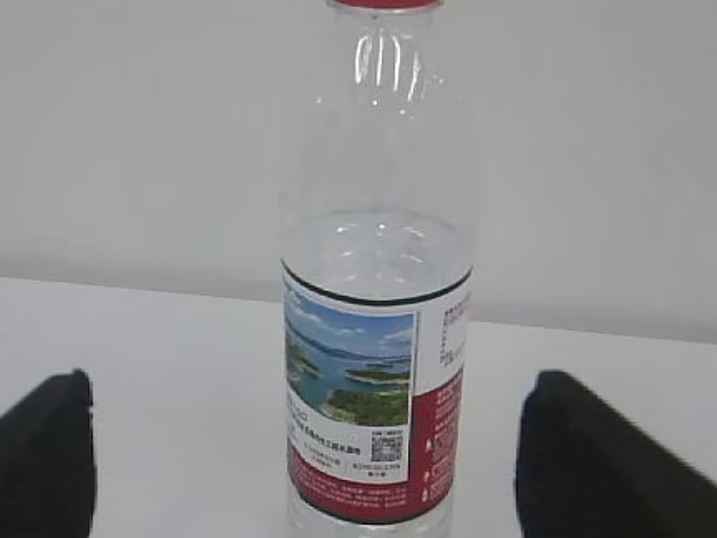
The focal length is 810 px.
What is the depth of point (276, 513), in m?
0.34
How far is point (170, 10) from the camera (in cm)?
43.5
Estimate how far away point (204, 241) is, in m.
0.50
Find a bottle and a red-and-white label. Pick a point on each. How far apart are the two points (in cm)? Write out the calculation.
Bottle: pixel (377, 200), depth ≈ 23.9 cm
Red-and-white label: pixel (374, 369), depth ≈ 25.2 cm
Gap in the image plane ≈ 5.2 cm
Depth gap = 25.2 - 23.9 = 1.3 cm
Distance = sqrt(gap in the image plane^2 + depth gap^2) = sqrt(5.2^2 + 1.3^2) = 5.4 cm
